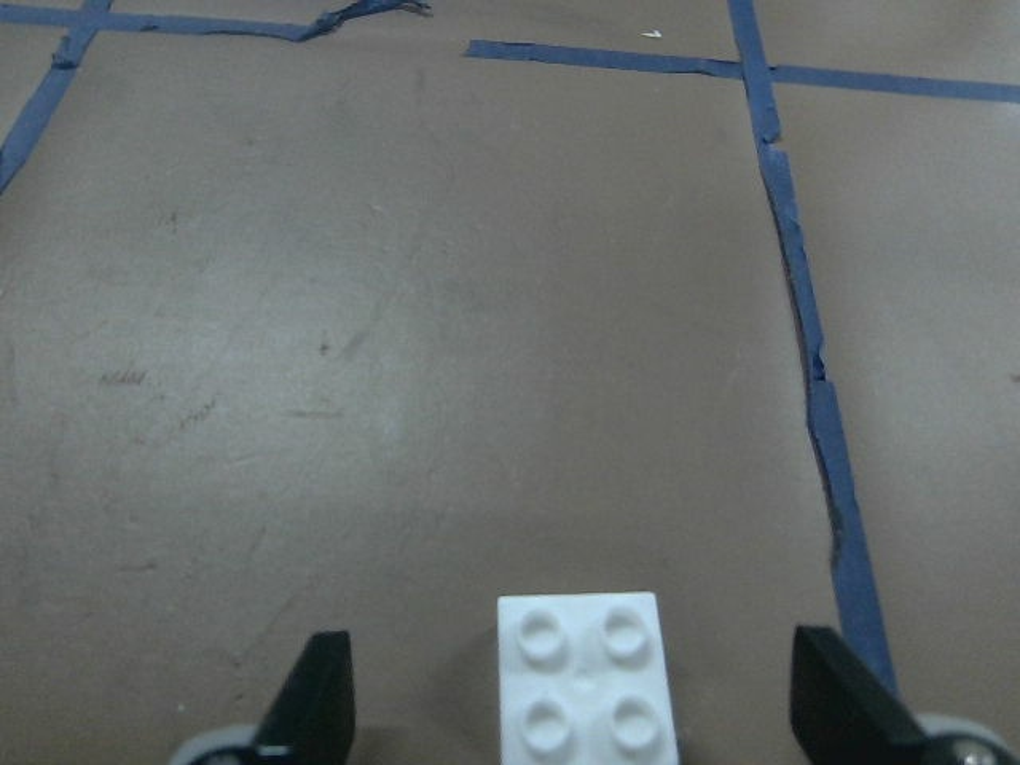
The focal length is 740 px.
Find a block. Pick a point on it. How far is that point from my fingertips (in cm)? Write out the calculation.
Where the fingertips would meet: at (567, 649), depth ≈ 16.0 cm
Block: at (582, 660), depth ≈ 14.1 cm
Forward = object depth − fingertip depth = 14.1 − 16.0 = -1.9 cm
Right of the fingertips ≈ 0.1 cm
Down from the fingertips ≈ -0.5 cm
Straight-line distance = √(forward² + right² + down²) = √((-1.9)² + 0.1² + (-0.5)²) = 2.0 cm
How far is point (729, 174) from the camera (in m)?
0.242
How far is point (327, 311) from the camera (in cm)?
20.6
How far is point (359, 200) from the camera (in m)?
0.228
